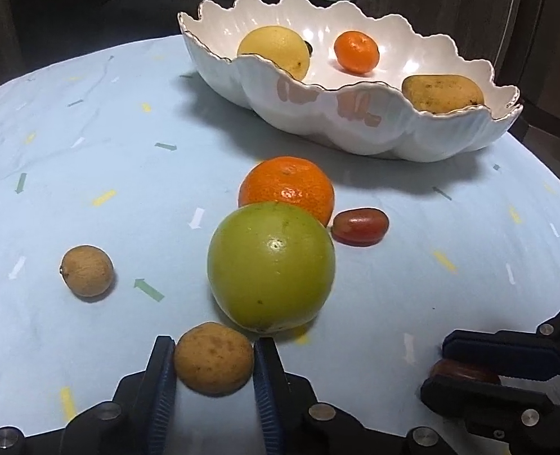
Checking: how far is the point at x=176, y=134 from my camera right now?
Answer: 22.6 cm
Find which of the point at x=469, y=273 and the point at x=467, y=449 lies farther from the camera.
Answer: The point at x=469, y=273
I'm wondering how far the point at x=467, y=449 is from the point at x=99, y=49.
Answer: 68.4 cm
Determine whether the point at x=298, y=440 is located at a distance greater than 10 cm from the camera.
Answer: Nope
